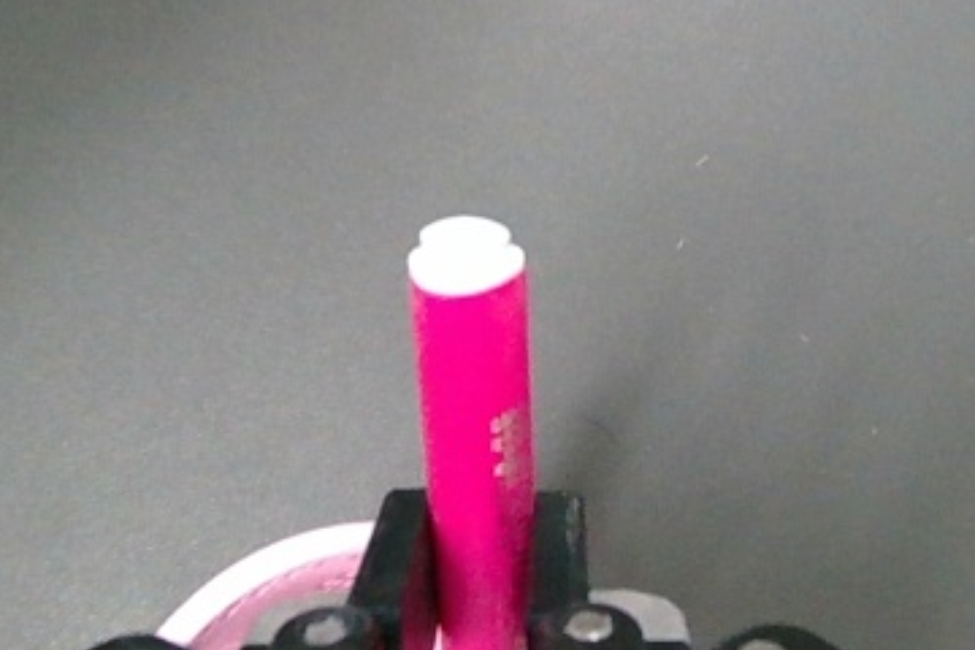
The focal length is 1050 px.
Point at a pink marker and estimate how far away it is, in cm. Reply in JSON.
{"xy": [469, 266], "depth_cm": 13.2}
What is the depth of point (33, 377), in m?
0.271
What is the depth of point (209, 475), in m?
0.268
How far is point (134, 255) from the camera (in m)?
0.285
